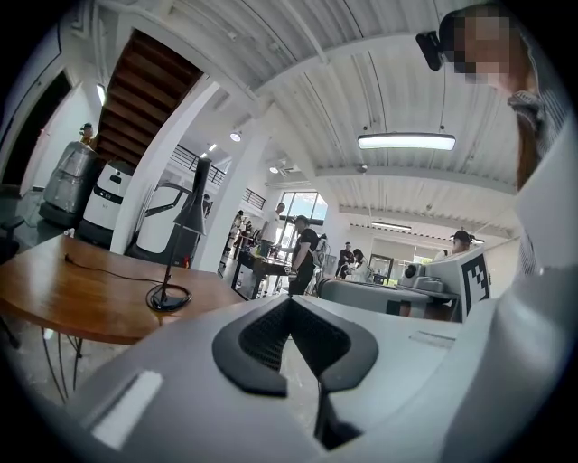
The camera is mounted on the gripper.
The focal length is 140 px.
depth to the spot at (x=383, y=125)	1.29 m
the spot at (x=332, y=107) range from camera	1.35 m
depth reading for the spot at (x=322, y=118)	1.58 m
more distant: the spot at (x=311, y=137) or the spot at (x=175, y=170)	the spot at (x=175, y=170)
